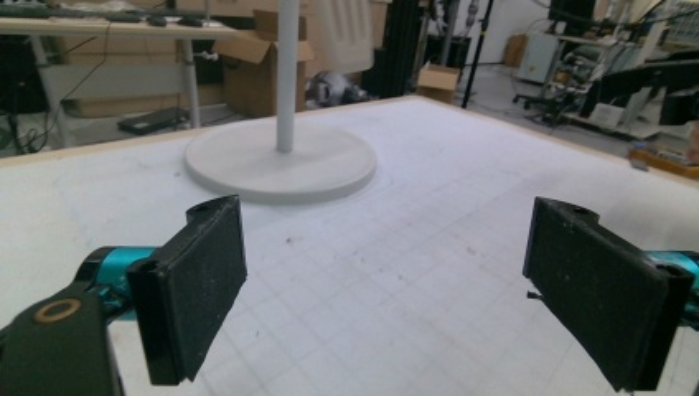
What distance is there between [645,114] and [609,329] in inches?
172.76

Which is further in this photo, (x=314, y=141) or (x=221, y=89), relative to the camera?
(x=221, y=89)

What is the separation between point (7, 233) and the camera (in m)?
0.25

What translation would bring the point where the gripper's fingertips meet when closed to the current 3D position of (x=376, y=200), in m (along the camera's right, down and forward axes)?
(0.017, -0.005, 0.234)

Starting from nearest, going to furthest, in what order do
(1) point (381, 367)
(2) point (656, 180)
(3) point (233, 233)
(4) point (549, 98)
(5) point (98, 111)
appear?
(3) point (233, 233)
(1) point (381, 367)
(2) point (656, 180)
(5) point (98, 111)
(4) point (549, 98)

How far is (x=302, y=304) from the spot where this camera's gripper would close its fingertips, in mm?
131

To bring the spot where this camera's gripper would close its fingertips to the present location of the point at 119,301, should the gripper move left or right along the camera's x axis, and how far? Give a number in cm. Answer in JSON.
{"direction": "left", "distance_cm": 5.5}

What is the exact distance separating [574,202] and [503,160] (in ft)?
0.36

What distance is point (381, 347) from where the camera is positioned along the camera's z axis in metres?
0.20

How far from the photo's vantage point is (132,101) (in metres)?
2.14

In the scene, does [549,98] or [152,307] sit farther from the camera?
[549,98]

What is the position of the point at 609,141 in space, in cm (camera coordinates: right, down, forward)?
(202.5, -44.4, 277.0)

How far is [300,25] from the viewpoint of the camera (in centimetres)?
223.9

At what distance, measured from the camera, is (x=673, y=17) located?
2.71 m

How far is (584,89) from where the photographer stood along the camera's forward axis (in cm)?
319.9

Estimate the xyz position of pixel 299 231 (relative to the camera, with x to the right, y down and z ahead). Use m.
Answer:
(-0.041, 0.027, 0.290)

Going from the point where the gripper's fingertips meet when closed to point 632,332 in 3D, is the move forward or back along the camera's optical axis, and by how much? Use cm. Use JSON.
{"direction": "back", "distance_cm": 4.8}

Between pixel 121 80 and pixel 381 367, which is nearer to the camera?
pixel 381 367

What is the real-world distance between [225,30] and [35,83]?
99.1cm

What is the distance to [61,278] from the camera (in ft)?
0.73

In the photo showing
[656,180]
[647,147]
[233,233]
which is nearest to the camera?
[233,233]

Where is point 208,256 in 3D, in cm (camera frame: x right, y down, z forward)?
(-3.2, 1.3, 8.0)

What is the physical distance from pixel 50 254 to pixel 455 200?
0.34 meters

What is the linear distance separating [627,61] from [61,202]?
3974 millimetres

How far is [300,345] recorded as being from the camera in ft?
0.65

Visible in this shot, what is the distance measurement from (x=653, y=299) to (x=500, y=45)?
18.254ft

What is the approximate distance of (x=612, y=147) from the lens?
2.64 m
